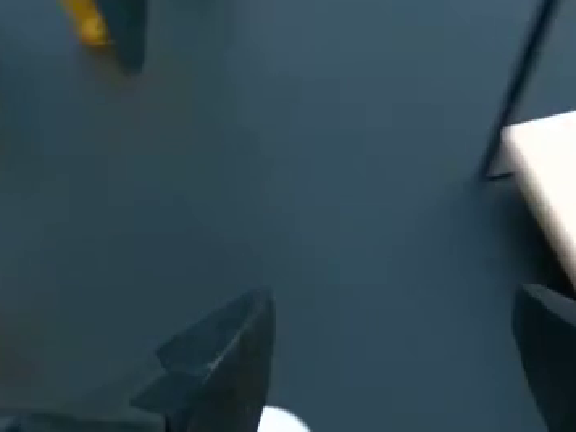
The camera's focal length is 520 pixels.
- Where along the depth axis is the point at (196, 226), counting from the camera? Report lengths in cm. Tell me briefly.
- The depth is 34.5 cm.
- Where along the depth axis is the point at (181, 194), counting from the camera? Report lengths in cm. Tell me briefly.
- The depth is 35.9 cm.
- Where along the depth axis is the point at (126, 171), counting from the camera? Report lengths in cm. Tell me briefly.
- The depth is 37.3 cm.
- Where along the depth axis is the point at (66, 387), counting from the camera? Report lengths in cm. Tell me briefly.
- The depth is 29.8 cm.
